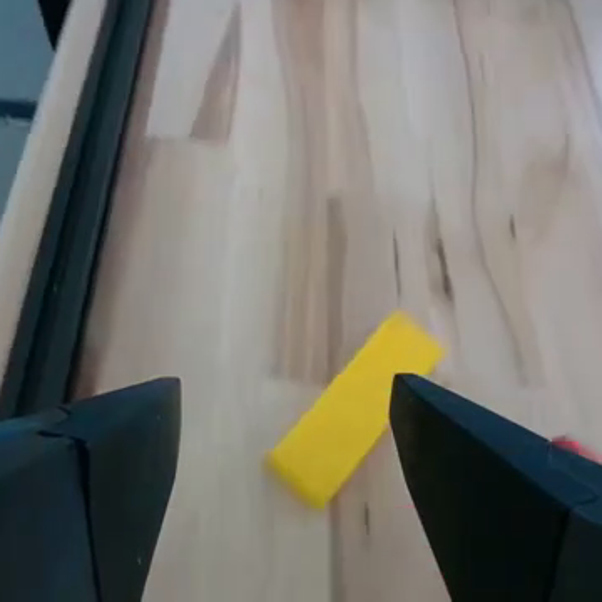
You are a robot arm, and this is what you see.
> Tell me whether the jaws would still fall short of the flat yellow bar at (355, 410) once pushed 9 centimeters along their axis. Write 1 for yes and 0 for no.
0
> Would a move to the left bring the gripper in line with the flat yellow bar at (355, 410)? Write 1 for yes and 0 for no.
0
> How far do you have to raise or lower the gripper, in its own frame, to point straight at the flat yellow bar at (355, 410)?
4.1 centimeters down
